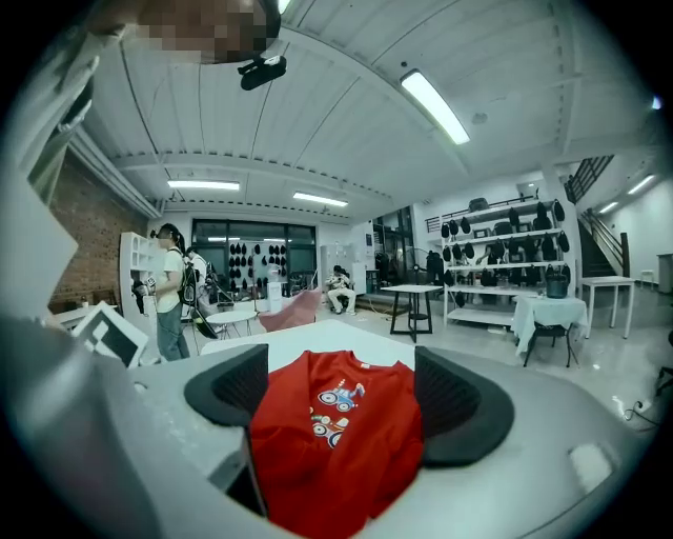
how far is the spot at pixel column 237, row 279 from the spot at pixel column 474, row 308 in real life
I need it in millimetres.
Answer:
Approx. 5443 mm.
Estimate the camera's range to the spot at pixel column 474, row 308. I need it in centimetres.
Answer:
Approx. 238.2 cm.
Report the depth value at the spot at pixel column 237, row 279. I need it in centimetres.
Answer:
Approx. 381.9 cm.
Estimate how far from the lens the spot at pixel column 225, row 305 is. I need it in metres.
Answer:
Approx. 3.243 m.
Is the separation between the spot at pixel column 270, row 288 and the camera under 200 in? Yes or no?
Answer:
Yes.
